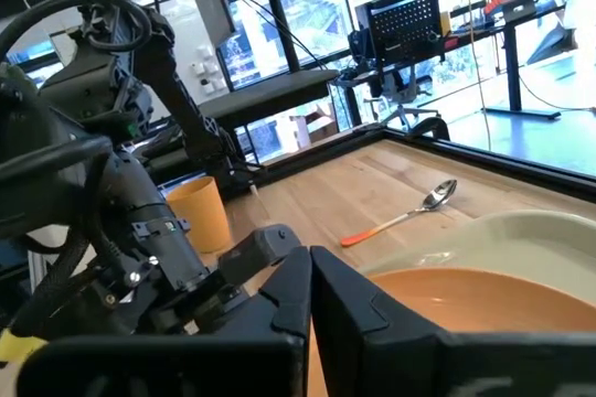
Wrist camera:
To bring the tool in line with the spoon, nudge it right.
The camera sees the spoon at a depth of 477 mm.
